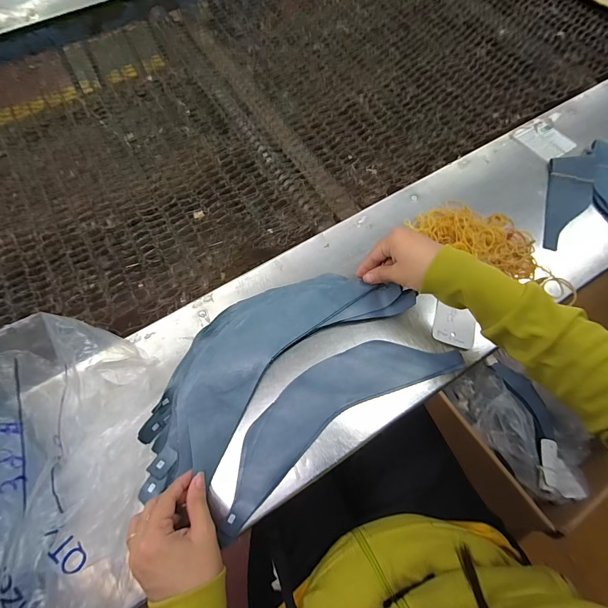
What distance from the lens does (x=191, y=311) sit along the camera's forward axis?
1.439 feet

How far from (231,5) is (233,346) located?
83.0cm

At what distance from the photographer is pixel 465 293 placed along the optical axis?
321mm

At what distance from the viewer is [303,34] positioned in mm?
719

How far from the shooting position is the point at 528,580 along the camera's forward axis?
10.58 inches

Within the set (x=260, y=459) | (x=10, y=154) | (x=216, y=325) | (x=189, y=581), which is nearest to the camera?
(x=189, y=581)

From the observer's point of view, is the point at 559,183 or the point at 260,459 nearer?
the point at 260,459

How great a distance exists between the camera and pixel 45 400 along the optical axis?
0.34 m

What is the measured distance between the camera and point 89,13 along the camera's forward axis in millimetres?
752

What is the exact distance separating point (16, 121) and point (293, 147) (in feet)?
1.72

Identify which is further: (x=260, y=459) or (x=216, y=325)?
(x=216, y=325)

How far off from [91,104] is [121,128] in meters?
0.10

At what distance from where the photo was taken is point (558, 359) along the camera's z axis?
0.962 ft

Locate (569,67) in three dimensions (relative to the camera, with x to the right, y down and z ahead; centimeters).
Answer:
(53.7, -47.8, 66.5)

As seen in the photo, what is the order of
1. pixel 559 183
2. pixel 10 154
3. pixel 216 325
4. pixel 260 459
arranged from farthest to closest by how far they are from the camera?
1. pixel 10 154
2. pixel 559 183
3. pixel 216 325
4. pixel 260 459

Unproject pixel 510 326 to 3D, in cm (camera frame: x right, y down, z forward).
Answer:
(19.2, 2.1, 30.6)

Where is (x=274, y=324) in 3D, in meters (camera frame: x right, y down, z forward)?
(-0.036, 0.025, 0.396)

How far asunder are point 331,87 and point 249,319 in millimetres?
532

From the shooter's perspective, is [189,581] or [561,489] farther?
[561,489]

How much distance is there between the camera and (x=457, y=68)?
677 millimetres

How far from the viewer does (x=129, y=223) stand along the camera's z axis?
535 millimetres

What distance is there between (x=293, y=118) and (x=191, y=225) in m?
0.29

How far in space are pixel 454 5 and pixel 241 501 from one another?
1068 mm
